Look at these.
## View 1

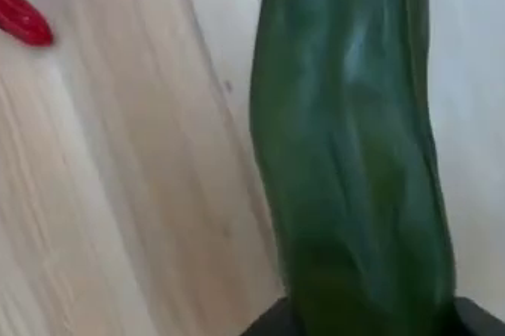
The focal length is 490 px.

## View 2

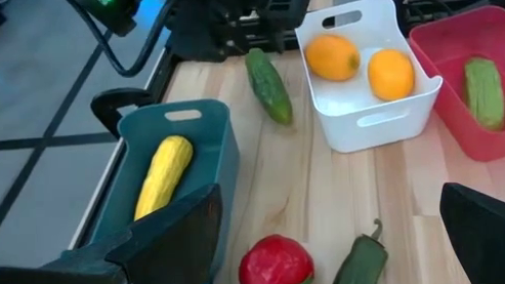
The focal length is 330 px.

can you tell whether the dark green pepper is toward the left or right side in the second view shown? right
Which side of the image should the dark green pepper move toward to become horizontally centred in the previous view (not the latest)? left
